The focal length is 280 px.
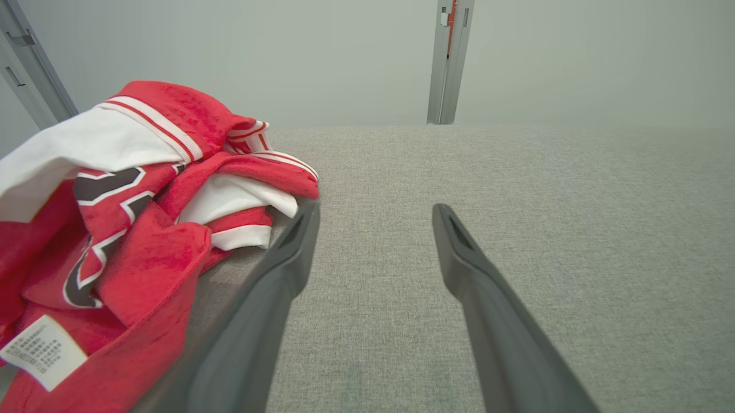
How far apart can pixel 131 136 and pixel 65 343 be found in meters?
0.124

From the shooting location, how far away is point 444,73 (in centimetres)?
67.9

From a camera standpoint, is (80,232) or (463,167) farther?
(463,167)

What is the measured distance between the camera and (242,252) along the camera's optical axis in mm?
230

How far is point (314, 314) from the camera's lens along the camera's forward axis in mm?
187

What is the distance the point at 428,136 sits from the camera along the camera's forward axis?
15.52 inches

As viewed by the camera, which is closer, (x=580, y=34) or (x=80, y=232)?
(x=80, y=232)

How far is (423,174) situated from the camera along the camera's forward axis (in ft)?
1.014

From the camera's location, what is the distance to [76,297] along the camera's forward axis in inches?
5.31

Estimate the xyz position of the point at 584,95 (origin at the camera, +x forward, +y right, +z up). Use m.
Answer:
(0.693, 0.549, 0.253)

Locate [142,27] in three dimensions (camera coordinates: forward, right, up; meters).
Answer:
(0.623, -0.527, 0.392)

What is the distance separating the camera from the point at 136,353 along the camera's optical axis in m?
0.130

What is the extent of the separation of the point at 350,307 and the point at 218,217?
118 millimetres

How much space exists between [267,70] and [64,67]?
53.7 cm

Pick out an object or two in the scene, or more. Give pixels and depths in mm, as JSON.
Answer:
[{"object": "cloth", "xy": [285, 178], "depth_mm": 239}]

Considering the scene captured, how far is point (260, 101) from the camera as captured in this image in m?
0.733

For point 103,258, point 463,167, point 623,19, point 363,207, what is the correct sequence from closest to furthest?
point 103,258 → point 363,207 → point 463,167 → point 623,19

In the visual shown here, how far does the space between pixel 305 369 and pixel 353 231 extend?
4.36 inches
